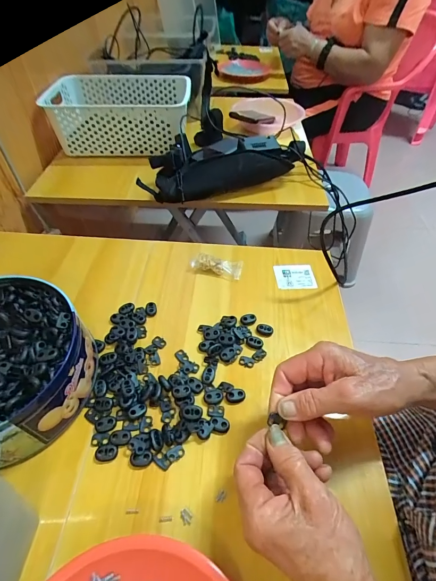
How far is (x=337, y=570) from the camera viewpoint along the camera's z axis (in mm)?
200

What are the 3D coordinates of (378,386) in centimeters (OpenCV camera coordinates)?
(13.0, 7.7, 25.4)

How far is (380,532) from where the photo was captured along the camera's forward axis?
28.7 cm

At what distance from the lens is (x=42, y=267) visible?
49.6cm

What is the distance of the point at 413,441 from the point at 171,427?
10.47 inches

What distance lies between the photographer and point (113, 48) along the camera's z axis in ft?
2.795

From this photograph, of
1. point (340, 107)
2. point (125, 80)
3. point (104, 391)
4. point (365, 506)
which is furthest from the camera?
point (340, 107)

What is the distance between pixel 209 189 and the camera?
600 mm

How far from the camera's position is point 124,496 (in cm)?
29.4

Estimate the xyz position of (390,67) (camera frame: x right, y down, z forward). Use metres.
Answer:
(0.587, -0.761, 1.072)

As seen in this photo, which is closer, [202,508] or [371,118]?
[202,508]

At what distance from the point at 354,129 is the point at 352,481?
1.315m

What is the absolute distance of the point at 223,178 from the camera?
605mm

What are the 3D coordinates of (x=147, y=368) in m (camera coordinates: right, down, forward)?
(-0.084, 0.093, 0.377)

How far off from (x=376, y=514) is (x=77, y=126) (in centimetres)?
79.3

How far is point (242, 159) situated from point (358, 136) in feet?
3.123

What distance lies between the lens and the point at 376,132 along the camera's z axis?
1319mm

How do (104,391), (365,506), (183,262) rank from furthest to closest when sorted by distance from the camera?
(183,262), (104,391), (365,506)

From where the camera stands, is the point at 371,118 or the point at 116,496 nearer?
the point at 116,496

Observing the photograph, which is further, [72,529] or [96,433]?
[96,433]

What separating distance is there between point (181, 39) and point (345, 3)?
0.590 meters

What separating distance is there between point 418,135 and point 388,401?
211.5cm

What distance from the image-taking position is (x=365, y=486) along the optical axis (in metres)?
0.308
